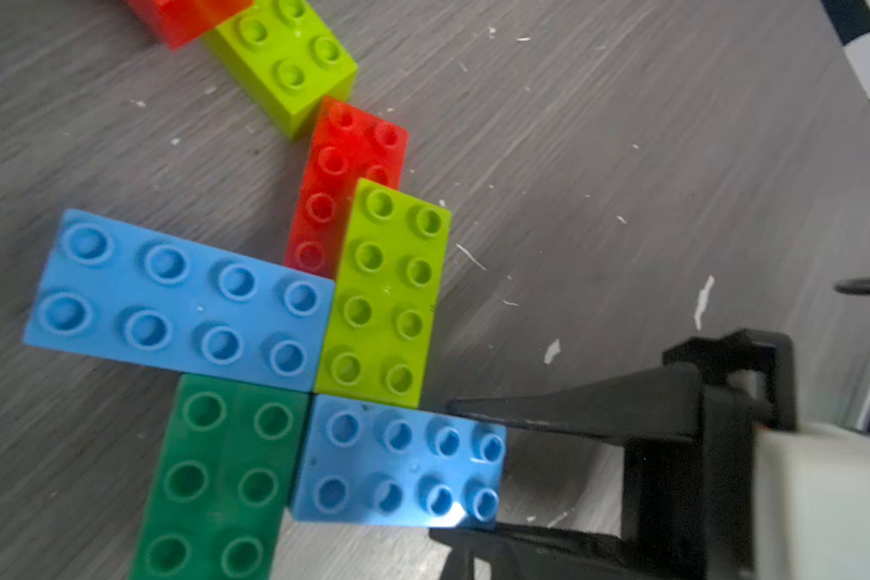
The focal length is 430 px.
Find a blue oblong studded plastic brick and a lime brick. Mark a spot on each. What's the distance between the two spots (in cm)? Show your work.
Blue oblong studded plastic brick: pixel (152, 299), depth ≈ 10.7 cm
Lime brick: pixel (375, 350), depth ≈ 13.1 cm
Difference in the image plane ≈ 5.2 cm
Depth difference = 13.1 - 10.7 = 2.4 cm
Distance = √(difference in the image plane² + depth difference²) = √(5.2² + 2.4²) = 5.7 cm
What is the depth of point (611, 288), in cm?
22.7
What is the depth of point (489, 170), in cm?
20.2
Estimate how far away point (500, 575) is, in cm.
8.2
